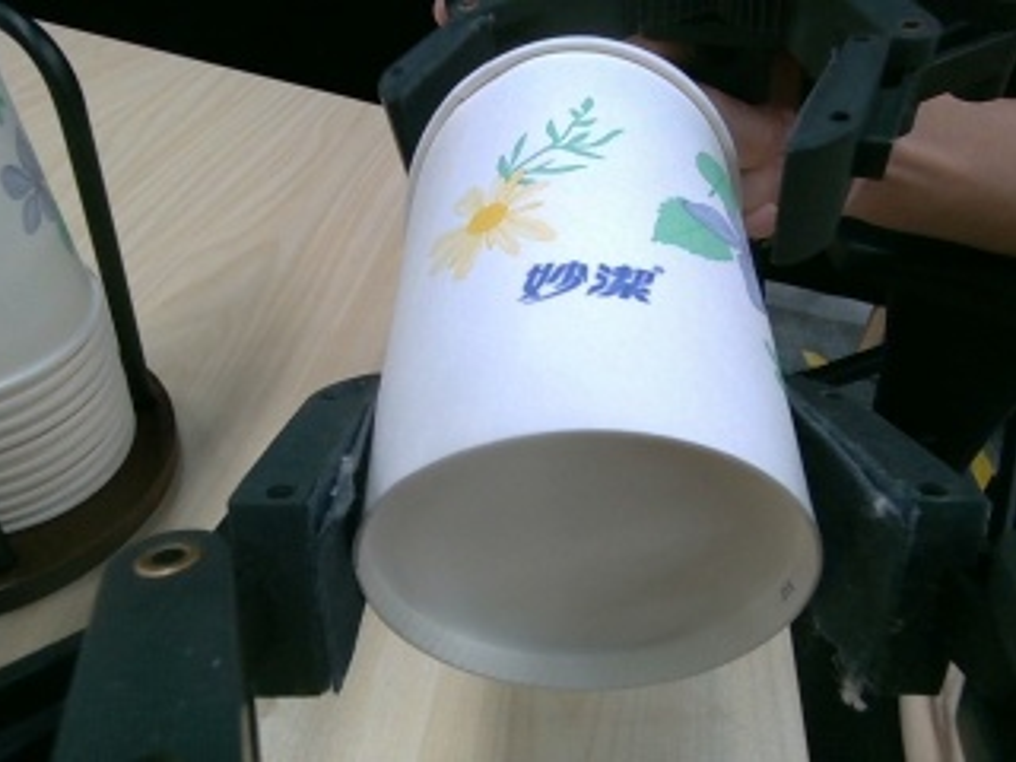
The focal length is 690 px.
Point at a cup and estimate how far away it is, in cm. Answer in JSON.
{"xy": [582, 347], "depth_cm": 6.9}
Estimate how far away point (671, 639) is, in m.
0.087
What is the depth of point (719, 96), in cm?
18.5
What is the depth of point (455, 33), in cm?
15.3
